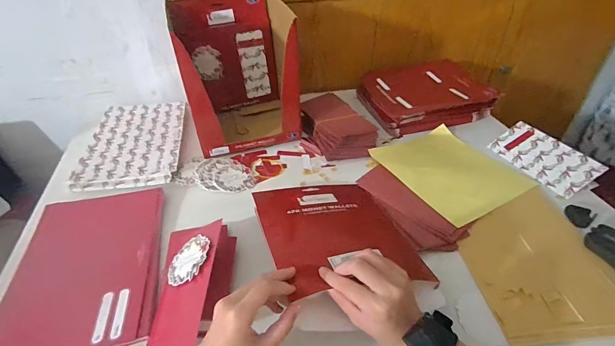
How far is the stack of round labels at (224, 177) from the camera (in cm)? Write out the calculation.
Edge pixels: (193, 173), (255, 179)
True span: about 11.5 cm
Span in pixels = sqrt((255 - 193)^2 + (179 - 173)^2) = 62 px
Focal length: about 330 px
Depth = focal length * true span / span in pixels = 330 * 11.5 / 62 = 61.2 cm
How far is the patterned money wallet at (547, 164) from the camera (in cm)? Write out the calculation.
Edge pixels: (499, 135), (590, 184)
True span: about 19.5 cm
Span in pixels = sqrt((590 - 499)^2 + (184 - 135)^2) = 103 px
Depth = focal length * true span / span in pixels = 330 * 19.5 / 103 = 62.5 cm
